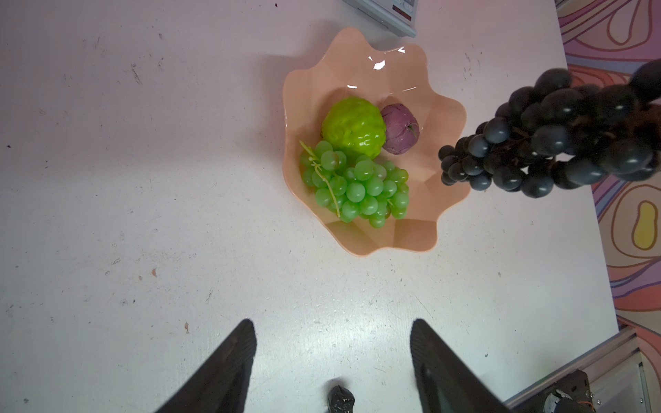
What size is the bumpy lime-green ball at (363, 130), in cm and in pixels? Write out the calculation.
Physical size: about 6.9 cm
Edges: (328, 113), (384, 140)
Size in pixels = sqrt((384 - 328)^2 + (140 - 113)^2) = 62 px
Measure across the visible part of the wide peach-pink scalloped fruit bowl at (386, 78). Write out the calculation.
Physical size: about 23.1 cm
Edges: (370, 46), (379, 248)
Size in pixels = sqrt((379 - 370)^2 + (248 - 46)^2) = 202 px
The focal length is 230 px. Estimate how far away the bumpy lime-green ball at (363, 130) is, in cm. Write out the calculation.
Depth = focal length * physical size / size in pixels = 230 * 6.9 / 62 = 25.6 cm
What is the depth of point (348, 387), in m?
0.29
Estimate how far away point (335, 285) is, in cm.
30.1
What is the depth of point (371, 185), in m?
0.22
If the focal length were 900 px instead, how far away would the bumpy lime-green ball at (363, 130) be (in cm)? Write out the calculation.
Depth = focal length * physical size / size in pixels = 900 * 6.9 / 62 = 100.2 cm
